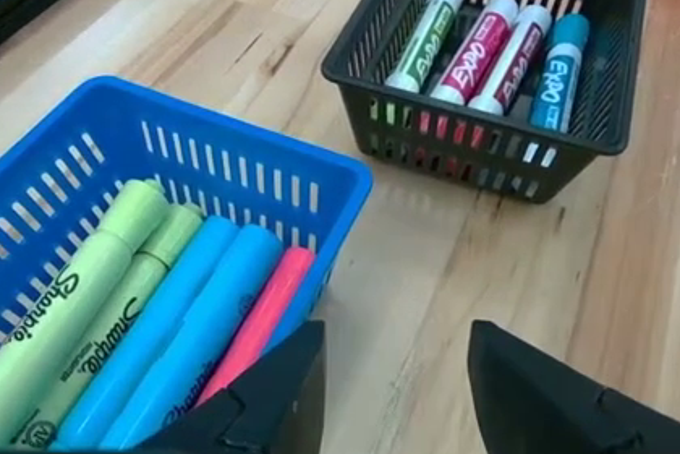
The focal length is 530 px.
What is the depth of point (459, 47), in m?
0.280
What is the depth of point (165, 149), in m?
0.198
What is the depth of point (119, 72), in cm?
27.6
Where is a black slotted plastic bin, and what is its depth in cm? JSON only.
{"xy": [476, 148], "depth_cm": 20.5}
